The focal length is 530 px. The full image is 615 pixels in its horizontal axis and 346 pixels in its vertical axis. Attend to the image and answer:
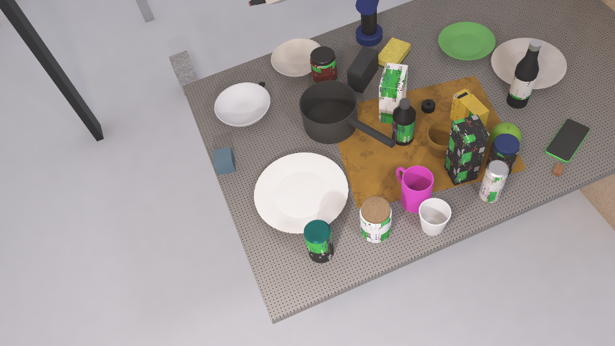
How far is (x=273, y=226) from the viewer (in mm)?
1416

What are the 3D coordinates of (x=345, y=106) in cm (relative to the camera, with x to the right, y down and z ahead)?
(11.8, -20.8, 164.1)

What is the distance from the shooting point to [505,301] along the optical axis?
2.069 m

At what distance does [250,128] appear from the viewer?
1.641 meters

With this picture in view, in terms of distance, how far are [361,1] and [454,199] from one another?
679mm

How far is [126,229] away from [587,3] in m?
2.073

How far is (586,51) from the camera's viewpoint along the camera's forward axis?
1.663 meters

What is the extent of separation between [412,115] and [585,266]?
1.181 metres

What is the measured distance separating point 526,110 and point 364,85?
48.5 cm

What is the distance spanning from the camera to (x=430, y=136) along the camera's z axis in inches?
58.78

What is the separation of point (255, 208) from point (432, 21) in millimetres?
907

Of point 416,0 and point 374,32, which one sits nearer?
point 374,32

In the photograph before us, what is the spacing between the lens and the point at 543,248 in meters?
2.173

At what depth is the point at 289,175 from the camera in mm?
1522

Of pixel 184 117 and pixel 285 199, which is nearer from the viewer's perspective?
pixel 285 199

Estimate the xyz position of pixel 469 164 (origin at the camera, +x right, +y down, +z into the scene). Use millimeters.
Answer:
(422, -22, 1374)

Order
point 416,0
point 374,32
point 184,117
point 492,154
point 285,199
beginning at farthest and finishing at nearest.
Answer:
point 184,117, point 416,0, point 374,32, point 285,199, point 492,154

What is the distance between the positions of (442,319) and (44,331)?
1635 millimetres

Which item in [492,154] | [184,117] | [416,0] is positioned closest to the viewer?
[492,154]

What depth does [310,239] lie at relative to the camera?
1.268 m

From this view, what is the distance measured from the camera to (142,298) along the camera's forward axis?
2247 mm

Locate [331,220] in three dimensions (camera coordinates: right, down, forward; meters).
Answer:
(0.065, 0.127, 1.406)
